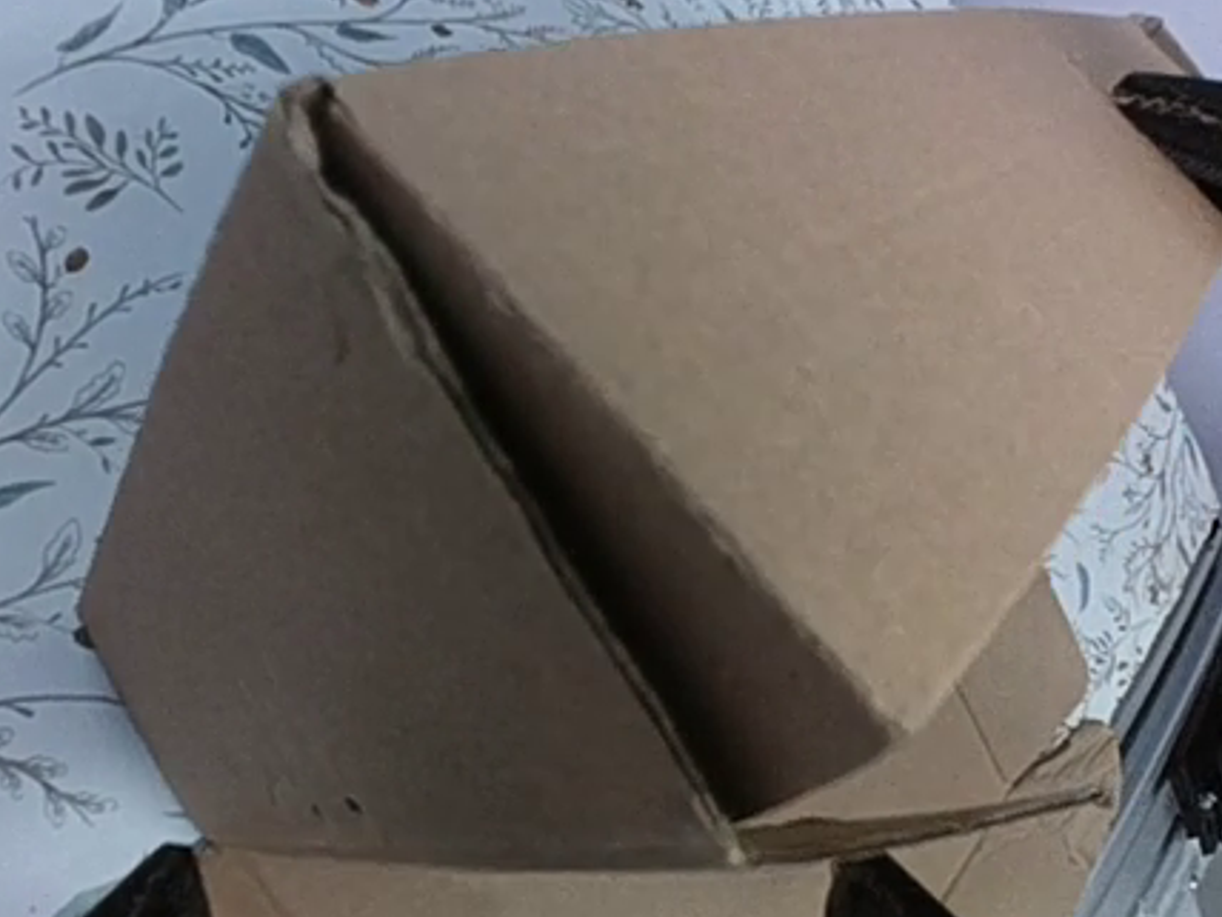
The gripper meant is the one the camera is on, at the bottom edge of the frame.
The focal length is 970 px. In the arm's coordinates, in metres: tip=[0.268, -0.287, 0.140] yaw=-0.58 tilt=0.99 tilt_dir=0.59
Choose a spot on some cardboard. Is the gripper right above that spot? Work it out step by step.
Cardboard: at (643, 404)
Spot straight below the gripper: (252, 862)
Gap right in the image ≈ -0.017 m (as if seen from straight overhead; perspective puts the point's pixel right of the landing spot)
Gap up in the image ≈ 0.035 m
Image right, in the arm's axes = (cos(yaw), sin(yaw)) = (cos(-0.58), sin(-0.58)) = (0.836, -0.548)
Image up, in the arm's axes = (-sin(yaw), cos(yaw)) = (0.548, 0.836)
Move = gap right · image right + gap up · image up = -0.017 · (0.836, -0.548) + 0.035 · (0.548, 0.836) = (0.005, 0.039) m
Target = tip + move = (0.268, -0.287) + (0.005, 0.039) = (0.273, -0.248) m
Distance to move = √(0.005² + 0.039²) = 0.039 m
Lined up (within 0.02 m)? 0.039 ≥ 0.02, so no
